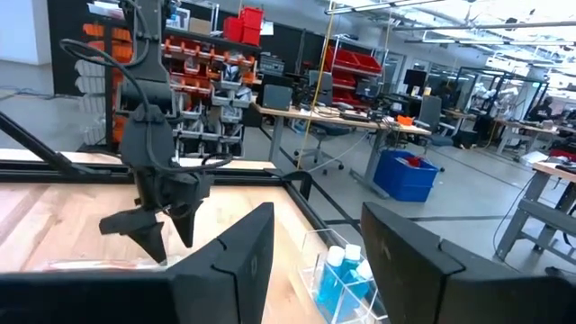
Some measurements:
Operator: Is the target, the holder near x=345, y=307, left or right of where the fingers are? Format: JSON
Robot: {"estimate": "right"}
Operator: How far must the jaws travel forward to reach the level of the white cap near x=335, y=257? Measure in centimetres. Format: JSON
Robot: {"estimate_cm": 25.1}
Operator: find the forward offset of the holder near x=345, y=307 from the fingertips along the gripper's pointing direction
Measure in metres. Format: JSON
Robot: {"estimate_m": 0.222}
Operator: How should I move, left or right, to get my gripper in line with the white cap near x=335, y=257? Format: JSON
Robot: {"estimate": "right"}
